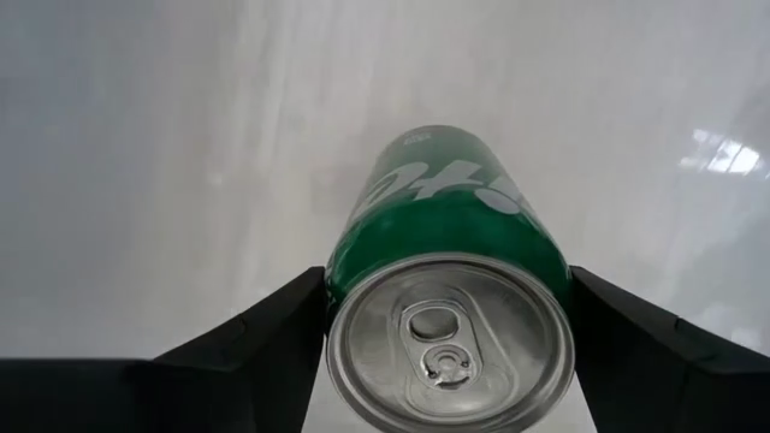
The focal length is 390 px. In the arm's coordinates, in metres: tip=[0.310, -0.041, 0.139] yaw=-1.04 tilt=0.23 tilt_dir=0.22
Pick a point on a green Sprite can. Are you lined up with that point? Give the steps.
Green Sprite can: pixel (450, 350)
Spot straight below the gripper: (424, 288)
Gap right in the picture: about 0.002 m
Gap up in the picture: about -0.007 m
Picture right, in the arm's axes = (cos(yaw), sin(yaw)) = (cos(-1.04), sin(-1.04)) = (0.506, -0.862)
Picture up, in the arm's axes = (-sin(yaw), cos(yaw)) = (0.862, 0.506)
Move = gap right * picture right + gap up * picture up = 0.002 * (0.506, -0.862) + (-0.007) * (0.862, 0.506) = (-0.005, -0.005) m
Goal = tip + move = (0.310, -0.041) + (-0.005, -0.005) = (0.305, -0.046) m
Length of the move = sqrt((-0.005)^2 + (-0.005)^2) = 0.007 m
Lined up (within 0.02 m)? 0.007 < 0.02, so yes
